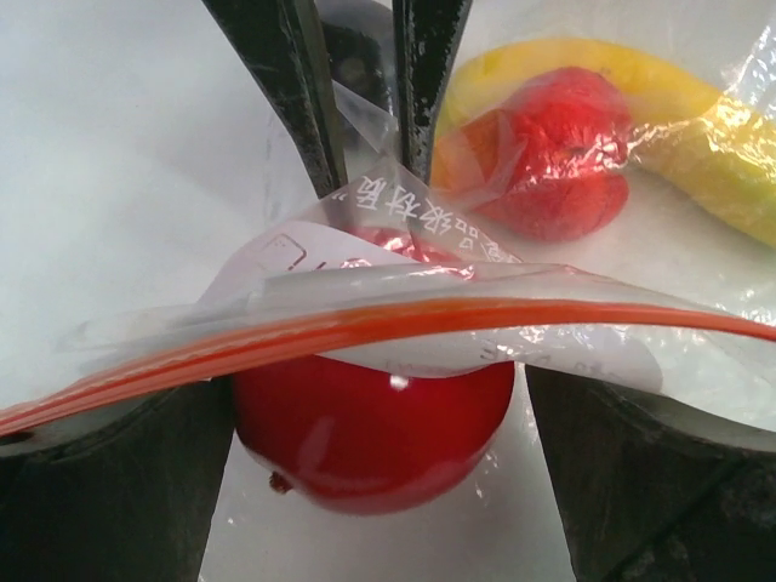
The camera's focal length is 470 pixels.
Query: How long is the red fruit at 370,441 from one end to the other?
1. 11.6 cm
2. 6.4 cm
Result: 2.
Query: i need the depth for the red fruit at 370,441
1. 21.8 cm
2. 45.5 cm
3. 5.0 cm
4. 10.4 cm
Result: 4.
